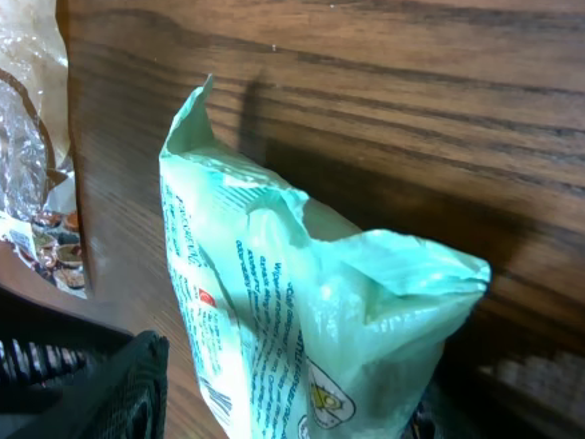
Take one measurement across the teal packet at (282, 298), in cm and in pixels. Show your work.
Real size ≈ 6.4 cm
Endpoints: (165, 219), (422, 392)
Apparent size = sqrt((422 - 165)^2 + (392 - 219)^2) = 310 px
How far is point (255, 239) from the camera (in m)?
0.08
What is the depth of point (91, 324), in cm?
13.4
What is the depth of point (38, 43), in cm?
18.9
